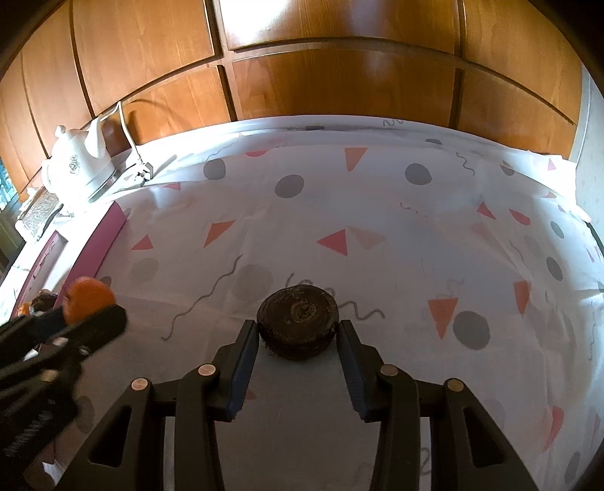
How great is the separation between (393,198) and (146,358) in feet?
0.807

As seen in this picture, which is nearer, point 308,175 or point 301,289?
point 301,289

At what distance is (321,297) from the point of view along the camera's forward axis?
0.406 feet

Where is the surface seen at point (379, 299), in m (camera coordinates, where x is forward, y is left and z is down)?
(0.143, -0.054, 0.023)

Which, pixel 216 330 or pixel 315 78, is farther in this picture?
pixel 315 78

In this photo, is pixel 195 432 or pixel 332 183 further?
pixel 332 183

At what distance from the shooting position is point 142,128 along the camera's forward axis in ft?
1.169

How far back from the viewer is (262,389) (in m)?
0.112

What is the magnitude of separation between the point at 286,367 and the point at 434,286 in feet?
0.371

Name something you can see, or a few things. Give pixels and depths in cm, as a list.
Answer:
- dark brown round fruit (297, 322): 11.6 cm

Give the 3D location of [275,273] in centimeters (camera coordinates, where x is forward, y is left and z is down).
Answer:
(16.6, 1.6, 0.7)

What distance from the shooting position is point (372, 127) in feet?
1.005

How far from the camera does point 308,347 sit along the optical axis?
112 millimetres

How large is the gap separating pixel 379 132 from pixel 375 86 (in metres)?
0.082

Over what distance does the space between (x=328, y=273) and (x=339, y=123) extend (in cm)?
28.0

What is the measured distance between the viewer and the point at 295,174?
0.769ft

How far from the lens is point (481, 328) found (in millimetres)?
116

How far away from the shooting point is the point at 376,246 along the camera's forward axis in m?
0.172
